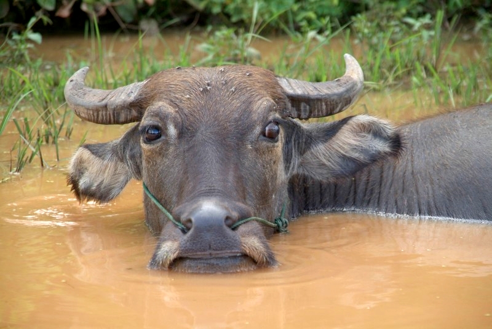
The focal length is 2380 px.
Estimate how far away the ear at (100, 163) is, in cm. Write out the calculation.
Edge pixels: (137, 124), (77, 199)
Physical size ≈ 18.1 cm
Apparent size = √((137 − 77)² + (199 − 124)²) = 96 px
Depth = focal length × physical size / apparent size = 2380 × 18.1 / 96 = 448.7 cm
